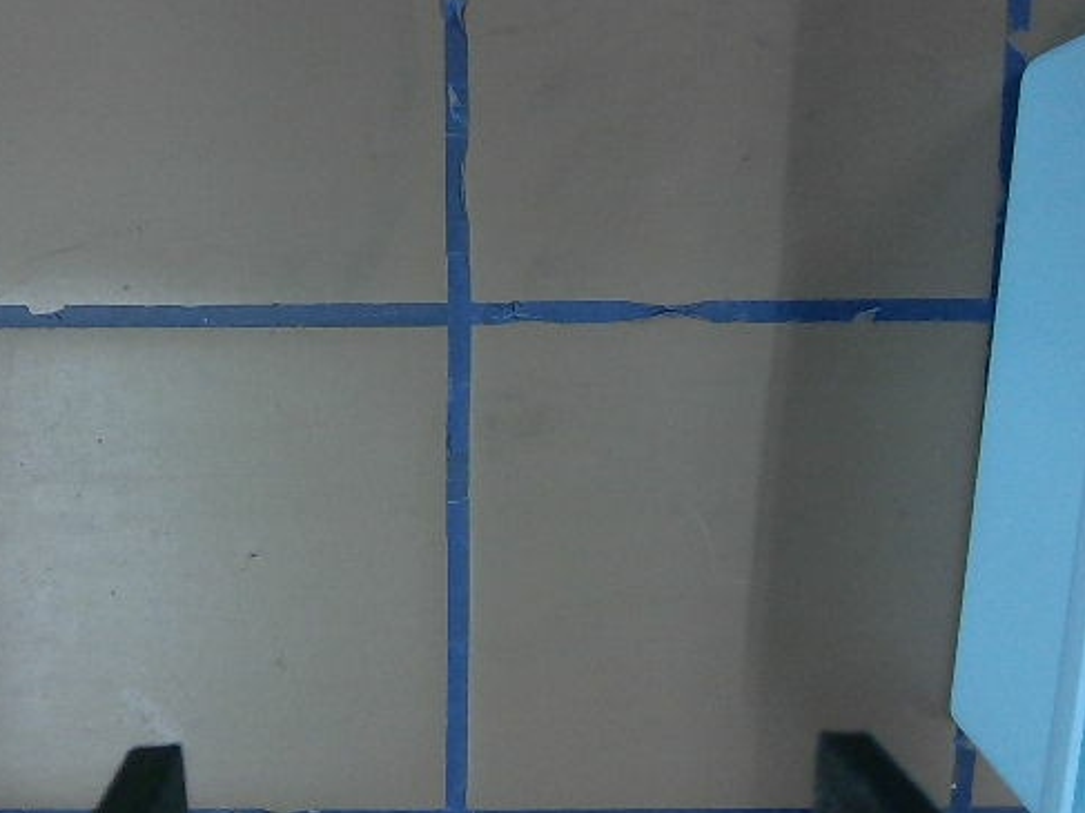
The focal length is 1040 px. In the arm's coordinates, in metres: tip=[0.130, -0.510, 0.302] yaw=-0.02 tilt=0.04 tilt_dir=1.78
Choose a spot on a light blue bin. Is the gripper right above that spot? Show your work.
Light blue bin: at (1039, 691)
Where the gripper would land: (452, 468)
Offset right in the image ≈ 0.223 m
Offset up in the image ≈ -0.081 m
Image right, in the arm's axes = (cos(yaw), sin(yaw)) = (cos(-0.02), sin(-0.02)) = (1.000, -0.020)
Image up, in the arm's axes = (-sin(yaw), cos(yaw)) = (0.020, 1.000)
Move = offset right × image right + offset up × image up = 0.223 × (1.000, -0.020) + (-0.081) × (0.020, 1.000) = (0.221, -0.085) m
Goal = tip + move = (0.130, -0.510) + (0.221, -0.085) = (0.351, -0.595) m
Length of the move = √(0.221² + (-0.085)²) = 0.237 m
Lined up (within 0.02 m)? 0.237 ≥ 0.02, so no
